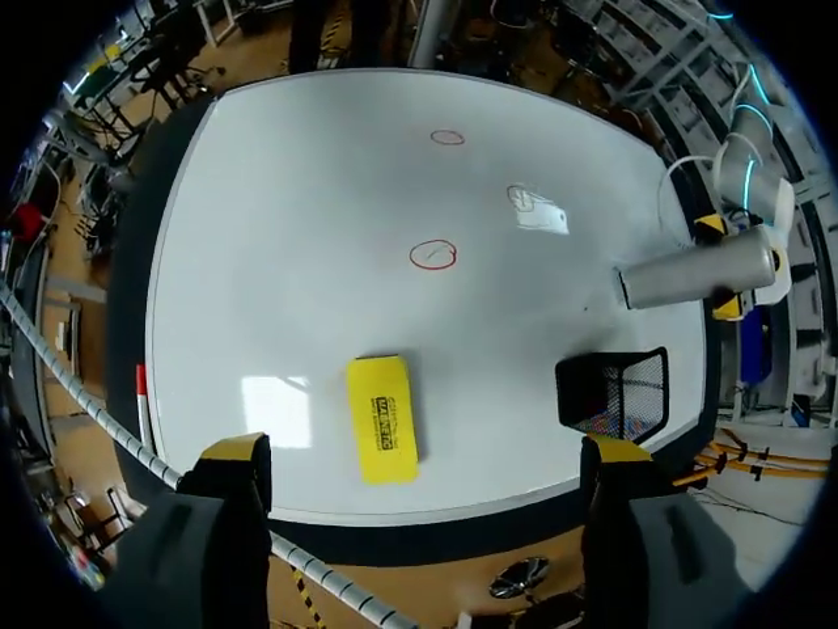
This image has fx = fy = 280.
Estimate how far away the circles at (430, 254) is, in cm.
26.8
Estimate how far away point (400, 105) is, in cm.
27.2
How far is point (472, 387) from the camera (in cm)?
25.0
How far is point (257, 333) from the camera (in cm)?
22.5
